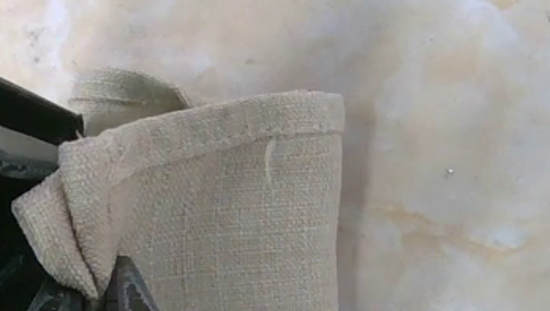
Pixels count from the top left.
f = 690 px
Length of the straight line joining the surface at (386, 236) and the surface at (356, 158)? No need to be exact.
Best guess: 22mm.
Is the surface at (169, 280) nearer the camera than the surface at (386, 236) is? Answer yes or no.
yes
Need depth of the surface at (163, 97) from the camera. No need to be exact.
191mm, roughly.
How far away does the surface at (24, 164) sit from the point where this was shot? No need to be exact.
I'd estimate 119mm.
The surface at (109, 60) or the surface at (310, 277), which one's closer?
The surface at (310, 277).
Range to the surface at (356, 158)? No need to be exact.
The surface at (356, 158) sits about 189mm away.
